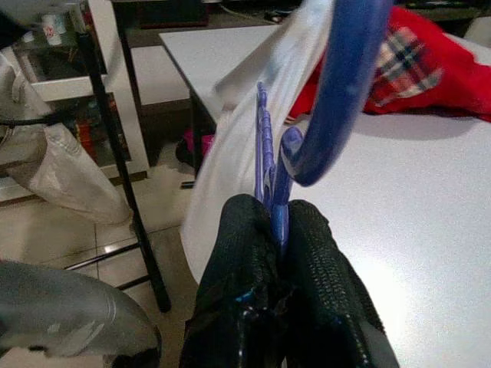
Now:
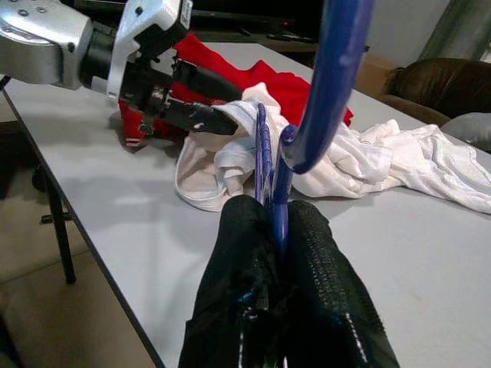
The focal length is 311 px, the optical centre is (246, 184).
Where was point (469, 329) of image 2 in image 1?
out of view
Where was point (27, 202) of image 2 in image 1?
[170, 170]
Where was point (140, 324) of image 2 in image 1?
hidden
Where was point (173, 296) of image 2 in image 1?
hidden
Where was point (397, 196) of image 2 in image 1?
out of view
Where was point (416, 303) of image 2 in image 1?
out of view
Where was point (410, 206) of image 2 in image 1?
out of view
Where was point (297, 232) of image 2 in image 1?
on the gripper
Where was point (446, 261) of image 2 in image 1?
out of view
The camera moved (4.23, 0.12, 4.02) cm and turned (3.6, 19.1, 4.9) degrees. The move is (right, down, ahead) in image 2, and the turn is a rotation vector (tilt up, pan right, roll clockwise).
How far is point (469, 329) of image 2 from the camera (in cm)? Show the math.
Match in image 1: out of view, so can't triangulate
Estimated depth ≈ 25.0 cm
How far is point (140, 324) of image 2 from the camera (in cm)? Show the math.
Match in image 1: hidden, so can't triangulate
Estimated depth ≈ 20.6 cm
